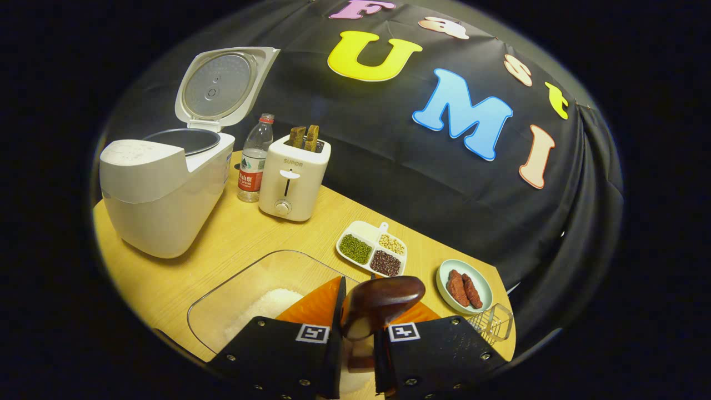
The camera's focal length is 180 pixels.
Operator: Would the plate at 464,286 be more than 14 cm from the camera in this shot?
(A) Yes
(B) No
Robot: (A)
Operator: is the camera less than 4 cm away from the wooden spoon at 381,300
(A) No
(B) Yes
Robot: (A)
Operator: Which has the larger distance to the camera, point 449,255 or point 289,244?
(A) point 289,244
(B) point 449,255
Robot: (B)
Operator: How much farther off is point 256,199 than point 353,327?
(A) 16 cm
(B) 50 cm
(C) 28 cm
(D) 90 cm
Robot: (C)
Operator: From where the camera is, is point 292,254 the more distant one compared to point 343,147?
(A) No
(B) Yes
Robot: (A)
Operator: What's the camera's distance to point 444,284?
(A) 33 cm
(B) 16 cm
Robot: (A)
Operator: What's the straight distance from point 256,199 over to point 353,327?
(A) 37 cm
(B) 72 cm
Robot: (A)
